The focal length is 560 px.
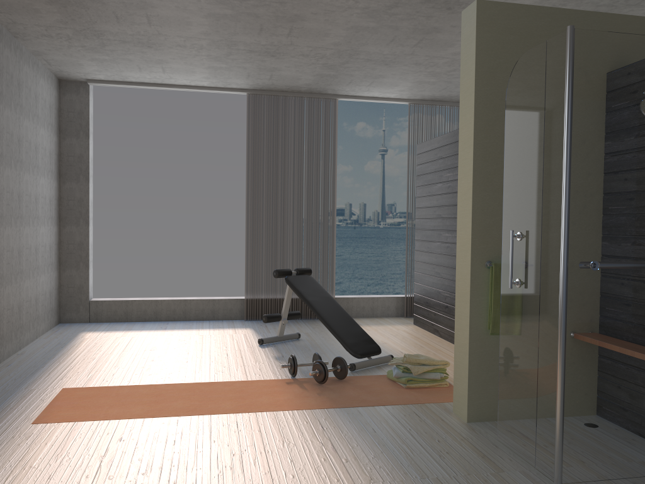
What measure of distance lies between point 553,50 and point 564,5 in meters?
1.74

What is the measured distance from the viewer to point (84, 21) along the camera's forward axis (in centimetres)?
445

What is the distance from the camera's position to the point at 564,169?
8.19 feet

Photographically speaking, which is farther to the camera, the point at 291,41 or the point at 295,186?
the point at 295,186

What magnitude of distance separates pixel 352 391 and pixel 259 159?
3585 millimetres

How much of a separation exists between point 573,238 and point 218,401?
242cm

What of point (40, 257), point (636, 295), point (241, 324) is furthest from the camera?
point (241, 324)

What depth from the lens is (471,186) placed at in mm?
3325

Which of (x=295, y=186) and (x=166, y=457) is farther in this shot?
(x=295, y=186)

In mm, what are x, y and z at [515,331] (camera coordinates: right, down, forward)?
(997, 464, 2886)

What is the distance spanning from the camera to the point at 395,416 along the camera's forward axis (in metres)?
3.45

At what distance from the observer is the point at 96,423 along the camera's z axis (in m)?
3.26

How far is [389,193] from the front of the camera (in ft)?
119

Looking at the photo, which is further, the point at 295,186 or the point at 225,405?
the point at 295,186

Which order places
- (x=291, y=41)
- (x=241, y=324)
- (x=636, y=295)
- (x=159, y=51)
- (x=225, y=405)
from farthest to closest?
(x=241, y=324) > (x=159, y=51) > (x=291, y=41) > (x=225, y=405) > (x=636, y=295)

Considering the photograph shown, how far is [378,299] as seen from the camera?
7154mm

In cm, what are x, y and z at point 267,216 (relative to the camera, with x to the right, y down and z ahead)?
(-67, -31, 678)

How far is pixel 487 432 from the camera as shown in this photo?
3215mm

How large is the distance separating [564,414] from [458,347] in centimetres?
100

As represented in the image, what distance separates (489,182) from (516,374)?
1133 millimetres

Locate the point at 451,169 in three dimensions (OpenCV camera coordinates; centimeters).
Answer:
(131, -73, 566)

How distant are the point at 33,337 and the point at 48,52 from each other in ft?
8.98

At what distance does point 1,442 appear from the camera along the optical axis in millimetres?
2959
